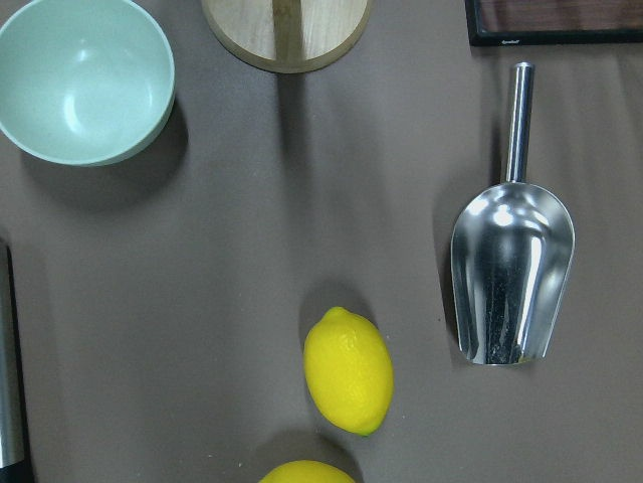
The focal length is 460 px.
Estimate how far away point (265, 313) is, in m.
0.378
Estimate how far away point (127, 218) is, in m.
0.380
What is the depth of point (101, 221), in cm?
37.9
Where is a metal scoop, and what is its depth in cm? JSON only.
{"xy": [512, 242], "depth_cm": 36.6}
